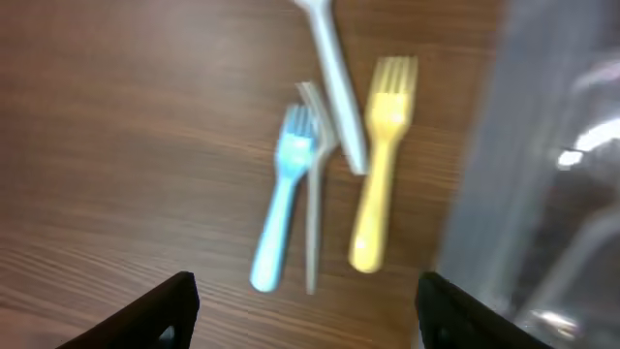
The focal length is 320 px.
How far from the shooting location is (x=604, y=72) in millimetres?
196

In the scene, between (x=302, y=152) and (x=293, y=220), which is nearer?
(x=302, y=152)

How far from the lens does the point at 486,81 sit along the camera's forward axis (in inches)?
8.18

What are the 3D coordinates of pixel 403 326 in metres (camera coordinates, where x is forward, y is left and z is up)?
(0.262, -0.078, -0.126)

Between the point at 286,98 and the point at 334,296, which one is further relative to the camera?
the point at 334,296

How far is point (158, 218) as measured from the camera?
0.272 metres

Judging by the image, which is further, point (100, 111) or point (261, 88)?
point (100, 111)

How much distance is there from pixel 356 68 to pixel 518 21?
10.4 centimetres

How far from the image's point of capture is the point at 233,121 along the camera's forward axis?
0.792ft

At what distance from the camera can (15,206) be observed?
29.4cm

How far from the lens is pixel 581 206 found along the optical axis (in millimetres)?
217

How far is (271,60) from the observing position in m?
0.226

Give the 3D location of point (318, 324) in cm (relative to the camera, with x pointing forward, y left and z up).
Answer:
(27.4, -0.7, -13.0)

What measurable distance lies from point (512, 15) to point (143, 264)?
0.347 meters

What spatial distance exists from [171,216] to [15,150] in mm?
156

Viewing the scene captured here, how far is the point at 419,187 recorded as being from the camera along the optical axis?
0.232 metres

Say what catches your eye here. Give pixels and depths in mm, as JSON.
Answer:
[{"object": "blue fork", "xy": [278, 208], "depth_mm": 246}, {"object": "yellow fork", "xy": [378, 171], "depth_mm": 229}]

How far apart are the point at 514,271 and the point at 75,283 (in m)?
0.393
